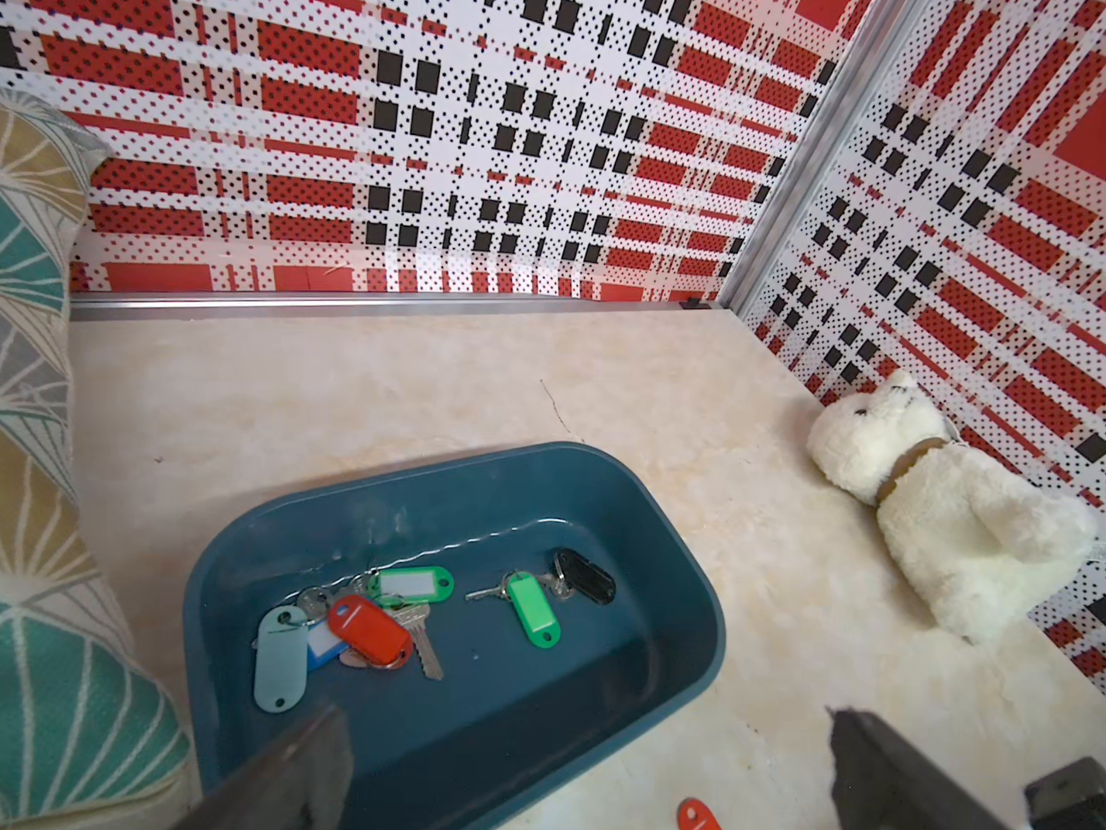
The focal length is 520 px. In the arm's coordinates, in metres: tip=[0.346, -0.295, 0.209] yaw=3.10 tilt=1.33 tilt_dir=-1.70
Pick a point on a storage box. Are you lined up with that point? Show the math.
Storage box: pixel (516, 727)
Spot straight below the gripper: below the picture
Offset right in the picture: about 0.028 m
Offset up in the picture: about 0.080 m
Picture right, in the arm's axes = (cos(yaw), sin(yaw)) = (cos(3.10), sin(3.10)) = (-0.999, 0.042)
Picture up, in the arm's axes = (-sin(yaw), cos(yaw)) = (-0.042, -0.999)
Move = offset right * picture right + offset up * picture up = 0.028 * (-0.999, 0.042) + 0.080 * (-0.042, -0.999) = (-0.031, -0.079) m
Target = tip + move = (0.346, -0.295) + (-0.031, -0.079) = (0.315, -0.374) m
Distance to move = sqrt((-0.031)^2 + (-0.079)^2) = 0.085 m
Lined up (within 0.02 m)? 0.085 >= 0.02, so no
